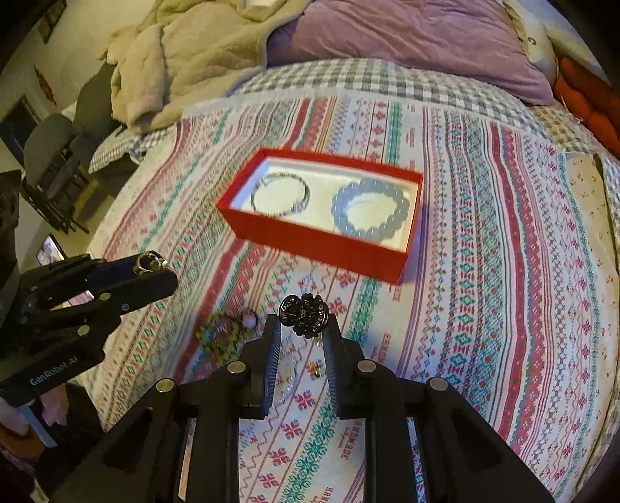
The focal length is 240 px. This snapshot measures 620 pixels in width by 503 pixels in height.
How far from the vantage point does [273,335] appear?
10.3 centimetres

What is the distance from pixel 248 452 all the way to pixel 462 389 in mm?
192

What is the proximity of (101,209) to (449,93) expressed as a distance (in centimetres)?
188.3

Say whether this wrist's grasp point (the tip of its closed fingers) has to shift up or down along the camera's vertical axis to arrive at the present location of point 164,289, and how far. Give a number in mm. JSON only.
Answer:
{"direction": "up", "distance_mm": 20}

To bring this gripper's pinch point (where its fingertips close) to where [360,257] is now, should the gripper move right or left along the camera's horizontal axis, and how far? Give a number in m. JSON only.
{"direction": "right", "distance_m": 0.045}

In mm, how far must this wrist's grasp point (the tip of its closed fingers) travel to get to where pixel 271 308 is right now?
94

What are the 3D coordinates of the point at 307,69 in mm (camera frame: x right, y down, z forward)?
(7, -432, 408)

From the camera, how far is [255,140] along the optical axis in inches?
13.90

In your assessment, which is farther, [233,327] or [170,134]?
[170,134]

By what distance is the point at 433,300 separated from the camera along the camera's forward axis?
0.19m

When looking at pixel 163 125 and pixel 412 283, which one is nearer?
pixel 412 283

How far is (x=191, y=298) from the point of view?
0.24 meters

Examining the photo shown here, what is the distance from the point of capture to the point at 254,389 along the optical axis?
7.2cm

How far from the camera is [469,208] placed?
8.71 inches

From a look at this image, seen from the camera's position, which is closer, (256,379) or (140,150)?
(256,379)

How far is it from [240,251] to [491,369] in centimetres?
28.2

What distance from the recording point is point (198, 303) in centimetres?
23.6

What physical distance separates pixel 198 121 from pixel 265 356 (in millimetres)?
531

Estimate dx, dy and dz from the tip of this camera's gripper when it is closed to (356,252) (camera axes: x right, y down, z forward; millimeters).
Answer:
(41, -44, 58)

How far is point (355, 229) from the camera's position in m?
0.20

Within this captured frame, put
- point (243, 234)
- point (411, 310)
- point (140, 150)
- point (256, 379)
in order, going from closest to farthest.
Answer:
point (256, 379), point (411, 310), point (243, 234), point (140, 150)

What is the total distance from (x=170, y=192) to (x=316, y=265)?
28.9 centimetres

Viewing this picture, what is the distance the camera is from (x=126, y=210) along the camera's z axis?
0.39 meters

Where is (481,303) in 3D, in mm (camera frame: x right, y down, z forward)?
(165, 39, 174)

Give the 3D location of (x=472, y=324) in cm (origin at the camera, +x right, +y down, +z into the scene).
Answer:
(15.0, 5.5, 16.8)

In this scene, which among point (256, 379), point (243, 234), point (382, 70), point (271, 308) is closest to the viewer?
point (256, 379)

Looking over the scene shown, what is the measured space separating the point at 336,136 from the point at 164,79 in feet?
2.17
